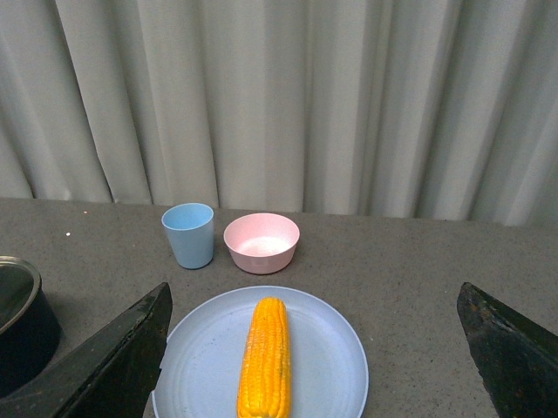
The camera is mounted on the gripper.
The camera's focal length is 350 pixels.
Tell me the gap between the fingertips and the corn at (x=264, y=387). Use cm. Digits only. 26.1
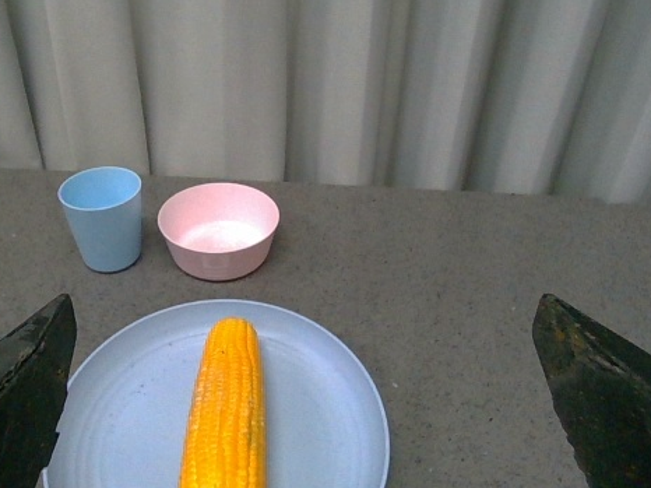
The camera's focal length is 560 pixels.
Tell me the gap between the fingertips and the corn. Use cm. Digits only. 26.3
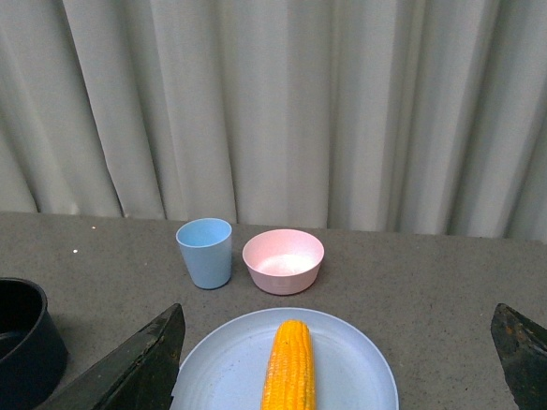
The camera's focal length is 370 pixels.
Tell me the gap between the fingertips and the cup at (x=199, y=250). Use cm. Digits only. 42.7
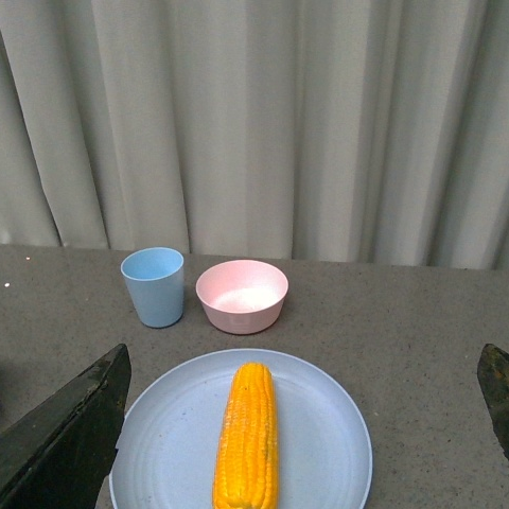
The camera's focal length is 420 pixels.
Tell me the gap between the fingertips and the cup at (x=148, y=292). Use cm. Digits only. 43.7
